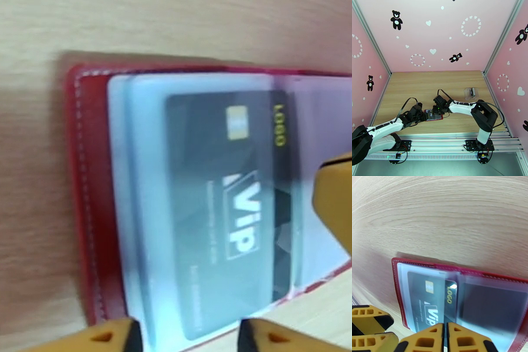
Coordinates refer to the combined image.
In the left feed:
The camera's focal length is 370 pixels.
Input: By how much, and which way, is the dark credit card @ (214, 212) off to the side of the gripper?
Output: Right: 0.3 inches
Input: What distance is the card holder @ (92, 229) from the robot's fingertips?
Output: ~1.7 inches
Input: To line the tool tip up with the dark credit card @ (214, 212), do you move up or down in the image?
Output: Up
